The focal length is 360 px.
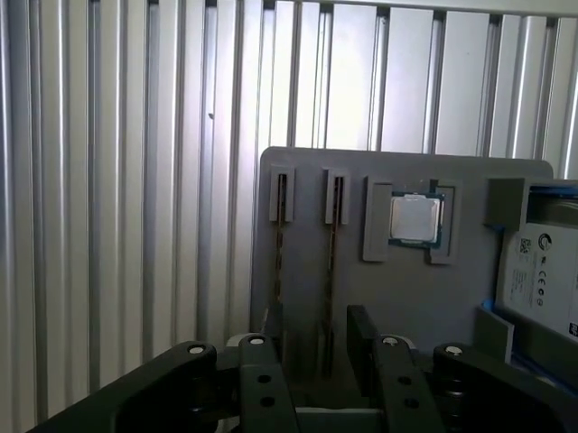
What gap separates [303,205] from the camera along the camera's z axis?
0.808ft

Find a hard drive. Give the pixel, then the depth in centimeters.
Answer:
(542,271), 20.8 centimeters

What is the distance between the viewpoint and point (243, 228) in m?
0.257

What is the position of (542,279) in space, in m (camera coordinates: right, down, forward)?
(0.149, 0.034, 0.208)

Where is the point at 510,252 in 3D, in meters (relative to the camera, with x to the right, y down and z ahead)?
(0.148, 0.021, 0.236)

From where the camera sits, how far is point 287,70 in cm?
24.7

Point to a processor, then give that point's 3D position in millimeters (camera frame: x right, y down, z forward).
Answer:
[416,219], at (86, -1, 241)

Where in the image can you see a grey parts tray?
(470,181)

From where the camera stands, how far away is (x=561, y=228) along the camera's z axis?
0.641 ft

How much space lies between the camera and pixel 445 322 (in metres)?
0.257

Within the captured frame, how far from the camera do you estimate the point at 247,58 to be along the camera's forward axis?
9.69 inches

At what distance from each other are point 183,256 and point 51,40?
176 mm

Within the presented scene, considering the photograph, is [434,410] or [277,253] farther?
[277,253]

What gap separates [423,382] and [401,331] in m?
0.180

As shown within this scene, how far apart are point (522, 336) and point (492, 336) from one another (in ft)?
0.059

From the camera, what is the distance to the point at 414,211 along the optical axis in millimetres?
241

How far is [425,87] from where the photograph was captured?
0.248 m

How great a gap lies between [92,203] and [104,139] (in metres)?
0.047

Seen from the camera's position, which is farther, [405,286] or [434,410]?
[405,286]
